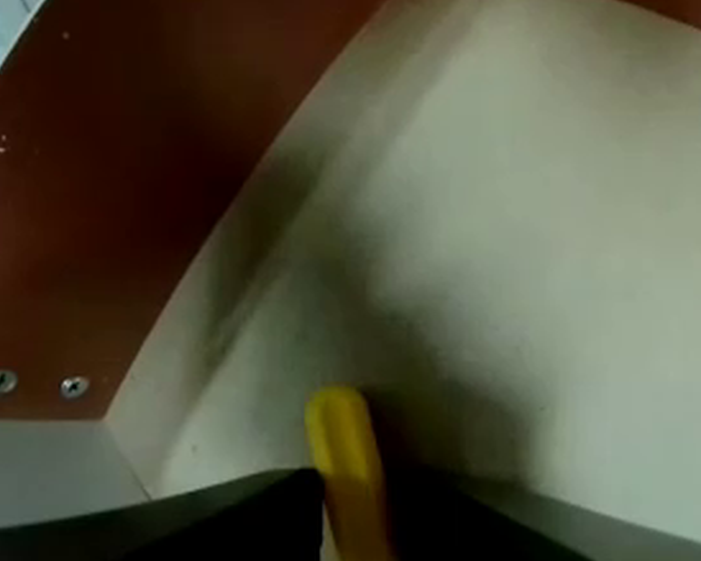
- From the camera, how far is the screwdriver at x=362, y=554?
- 9.9 cm
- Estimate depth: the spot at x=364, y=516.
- 10.1 cm
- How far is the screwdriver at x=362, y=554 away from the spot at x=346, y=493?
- 2.0 cm
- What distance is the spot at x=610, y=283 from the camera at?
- 9.3 cm
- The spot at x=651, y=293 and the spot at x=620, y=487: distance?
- 5.5 cm
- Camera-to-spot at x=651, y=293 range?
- 8.8 cm
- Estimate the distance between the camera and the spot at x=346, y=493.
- 10.2 cm
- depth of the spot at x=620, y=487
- 8.4 cm
